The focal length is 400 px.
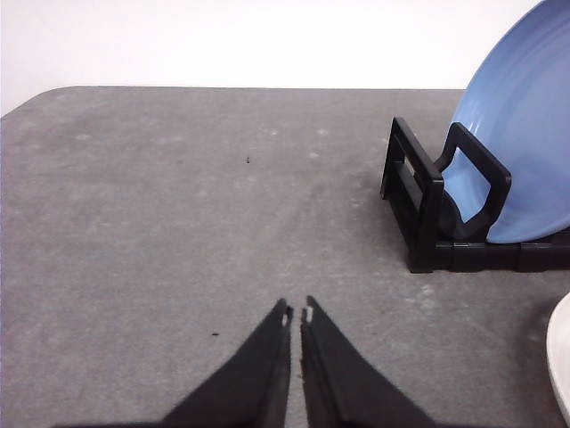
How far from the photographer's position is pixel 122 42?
0.658m

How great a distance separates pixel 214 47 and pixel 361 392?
0.679m

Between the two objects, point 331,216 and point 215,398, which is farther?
point 331,216

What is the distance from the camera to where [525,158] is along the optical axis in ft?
1.111

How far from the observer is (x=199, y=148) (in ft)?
1.605

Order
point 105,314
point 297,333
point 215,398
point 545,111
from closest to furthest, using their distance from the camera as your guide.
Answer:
1. point 215,398
2. point 297,333
3. point 105,314
4. point 545,111

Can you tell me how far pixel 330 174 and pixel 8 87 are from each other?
2.000 feet

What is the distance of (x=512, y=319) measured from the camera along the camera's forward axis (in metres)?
0.271

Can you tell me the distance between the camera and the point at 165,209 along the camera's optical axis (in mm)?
376

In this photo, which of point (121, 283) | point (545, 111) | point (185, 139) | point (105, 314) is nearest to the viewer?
point (105, 314)

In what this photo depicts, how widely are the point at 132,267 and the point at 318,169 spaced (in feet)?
0.735

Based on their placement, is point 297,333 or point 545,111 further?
point 545,111

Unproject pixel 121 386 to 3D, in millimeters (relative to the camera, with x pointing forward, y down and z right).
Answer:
(224, 95, -96)

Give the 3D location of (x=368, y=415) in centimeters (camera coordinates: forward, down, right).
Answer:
(7.0, 3.5, 1.2)

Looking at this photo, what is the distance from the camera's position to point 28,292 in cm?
28.3

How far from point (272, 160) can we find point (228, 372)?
39.2 cm

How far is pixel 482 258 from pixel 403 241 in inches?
2.46

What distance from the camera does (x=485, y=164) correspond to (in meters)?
0.302

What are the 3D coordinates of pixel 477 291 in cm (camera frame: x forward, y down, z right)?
(29.3, 5.6, 13.0)

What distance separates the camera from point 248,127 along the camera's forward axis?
0.550m

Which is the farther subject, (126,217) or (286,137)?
(286,137)

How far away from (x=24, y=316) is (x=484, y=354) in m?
0.293

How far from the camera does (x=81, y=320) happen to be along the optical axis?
26.3cm
